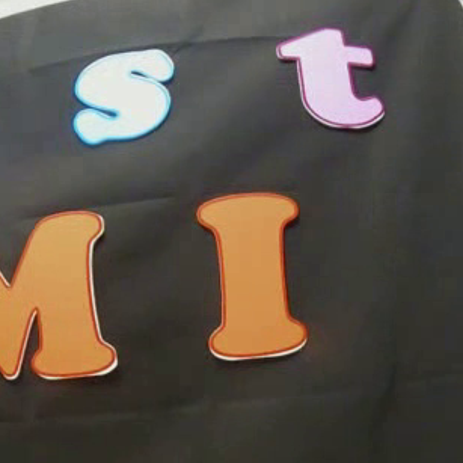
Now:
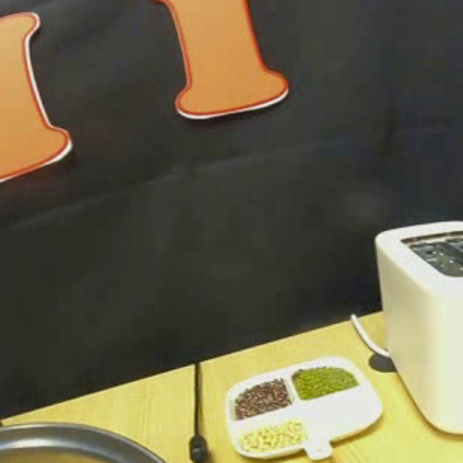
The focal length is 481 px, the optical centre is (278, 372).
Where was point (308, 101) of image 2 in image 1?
[322, 352]
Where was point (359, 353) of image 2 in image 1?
out of view
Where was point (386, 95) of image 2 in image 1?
[392, 347]
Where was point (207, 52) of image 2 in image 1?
[242, 291]
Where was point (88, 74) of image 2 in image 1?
[138, 294]
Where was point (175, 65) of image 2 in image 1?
[213, 301]
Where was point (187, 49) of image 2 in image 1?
[225, 285]
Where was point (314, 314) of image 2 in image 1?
out of view
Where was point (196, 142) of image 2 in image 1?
[222, 380]
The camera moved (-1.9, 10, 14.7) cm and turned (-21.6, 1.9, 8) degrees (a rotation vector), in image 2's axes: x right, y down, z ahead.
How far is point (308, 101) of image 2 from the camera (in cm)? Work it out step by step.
Same point in image 1: (322, 352)
Lens distortion: too large to triangulate
Depth ≈ 59.3 cm
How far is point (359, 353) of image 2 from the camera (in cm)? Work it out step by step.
Same point in image 1: out of view, so can't triangulate
Depth ≈ 58.8 cm
